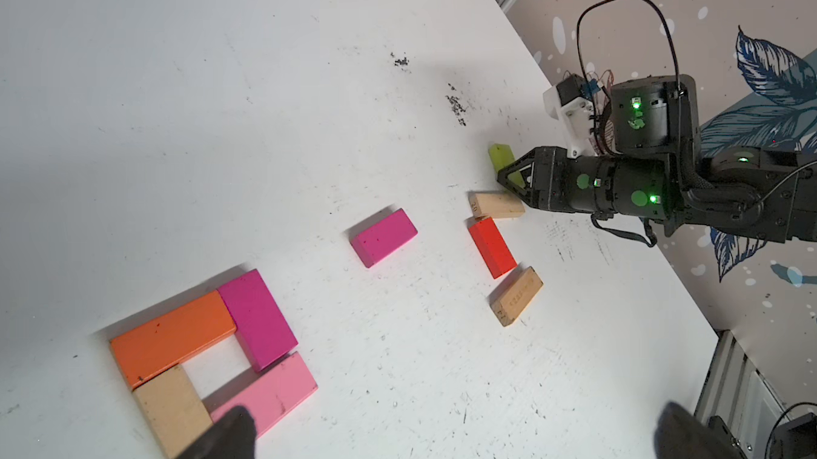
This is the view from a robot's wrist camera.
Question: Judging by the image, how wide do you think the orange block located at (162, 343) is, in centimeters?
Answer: approx. 2.9cm

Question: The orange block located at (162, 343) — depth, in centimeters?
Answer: approx. 24.5cm

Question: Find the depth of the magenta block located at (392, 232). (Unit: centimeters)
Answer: approx. 38.0cm

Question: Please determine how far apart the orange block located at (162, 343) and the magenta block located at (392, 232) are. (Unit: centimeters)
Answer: approx. 18.6cm

